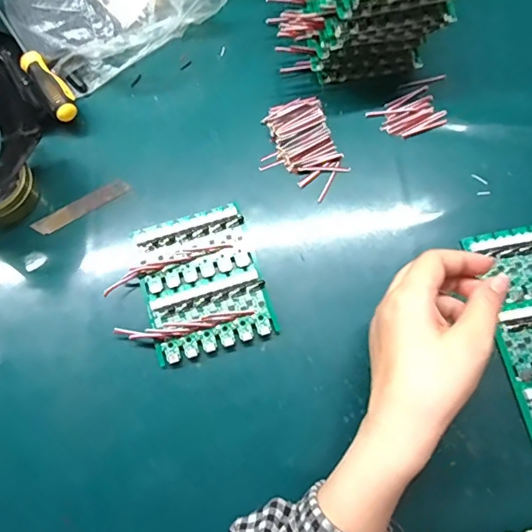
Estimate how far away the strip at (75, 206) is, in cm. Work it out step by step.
Opposite edges: (36, 231), (126, 183)
Physical span ≈ 9.9 cm
Span in the image = √((126 - 36)² + (231 - 183)²) = 102 px
Focal length ≈ 450 px
Distance from the camera = focal length · physical span / span in the image = 450 · 9.9 / 102 = 43.7 cm
